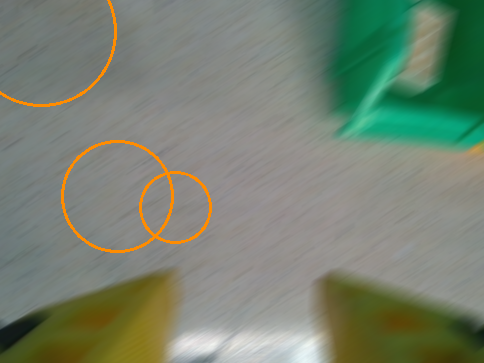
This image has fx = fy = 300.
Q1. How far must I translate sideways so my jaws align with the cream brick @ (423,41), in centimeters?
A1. 14.6 right

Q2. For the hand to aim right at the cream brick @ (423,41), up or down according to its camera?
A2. up

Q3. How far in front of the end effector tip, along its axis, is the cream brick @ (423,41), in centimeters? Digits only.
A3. 20.4

